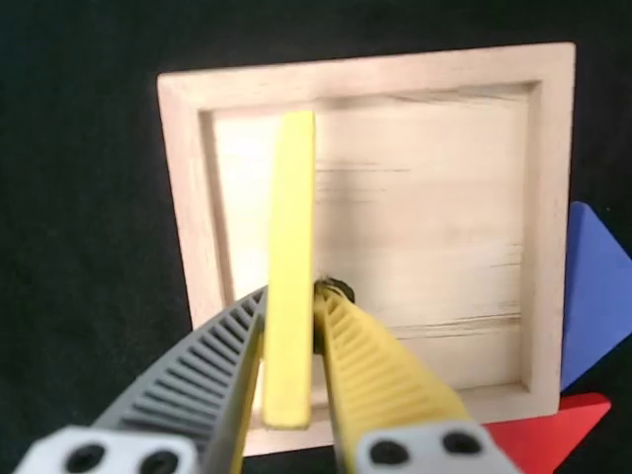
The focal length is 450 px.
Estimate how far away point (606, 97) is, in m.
0.143
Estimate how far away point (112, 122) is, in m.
0.136
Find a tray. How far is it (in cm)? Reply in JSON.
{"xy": [551, 197], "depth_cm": 13.8}
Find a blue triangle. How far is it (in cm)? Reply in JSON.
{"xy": [592, 296], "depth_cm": 15.2}
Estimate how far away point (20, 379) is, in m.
0.148
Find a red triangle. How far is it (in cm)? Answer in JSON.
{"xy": [553, 427], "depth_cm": 16.2}
